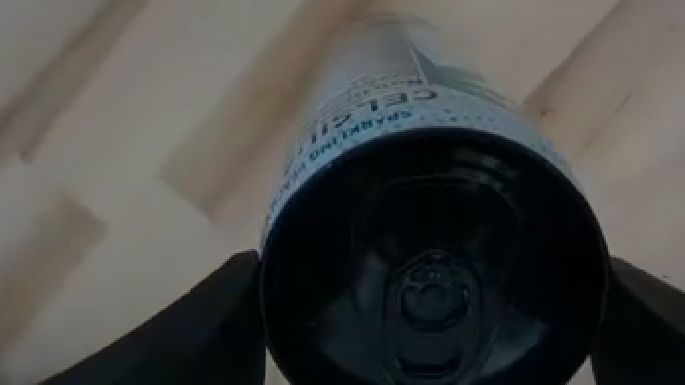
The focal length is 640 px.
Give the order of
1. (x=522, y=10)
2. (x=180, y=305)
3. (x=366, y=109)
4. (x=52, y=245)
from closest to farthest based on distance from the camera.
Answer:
(x=180, y=305)
(x=366, y=109)
(x=522, y=10)
(x=52, y=245)

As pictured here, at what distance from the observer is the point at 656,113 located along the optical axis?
262mm

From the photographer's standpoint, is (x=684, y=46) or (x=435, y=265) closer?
(x=435, y=265)

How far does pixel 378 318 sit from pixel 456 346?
0.01m

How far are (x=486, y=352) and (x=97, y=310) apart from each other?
223 mm

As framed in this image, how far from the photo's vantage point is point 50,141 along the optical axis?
0.855 ft

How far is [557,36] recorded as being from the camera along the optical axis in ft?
0.83

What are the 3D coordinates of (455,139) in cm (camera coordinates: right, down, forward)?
(1.6, -0.8, 9.0)

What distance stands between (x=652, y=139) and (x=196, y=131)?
19.1cm

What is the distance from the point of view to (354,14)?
0.818 feet

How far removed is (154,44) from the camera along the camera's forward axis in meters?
0.25

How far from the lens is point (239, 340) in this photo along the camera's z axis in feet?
0.27

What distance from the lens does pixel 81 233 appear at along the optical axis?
10.67 inches

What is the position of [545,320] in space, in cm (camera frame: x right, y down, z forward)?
(3.2, 2.0, 9.7)

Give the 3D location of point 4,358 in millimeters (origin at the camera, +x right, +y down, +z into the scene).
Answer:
(-145, 71, 285)

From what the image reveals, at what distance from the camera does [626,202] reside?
272 mm

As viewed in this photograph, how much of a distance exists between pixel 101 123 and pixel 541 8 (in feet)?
0.59

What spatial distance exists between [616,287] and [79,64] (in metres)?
0.22

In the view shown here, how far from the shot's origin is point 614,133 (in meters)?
0.26

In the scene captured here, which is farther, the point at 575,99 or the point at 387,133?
the point at 575,99

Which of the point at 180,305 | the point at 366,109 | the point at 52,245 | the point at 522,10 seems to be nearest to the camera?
the point at 180,305

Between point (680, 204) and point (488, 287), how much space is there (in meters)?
0.22
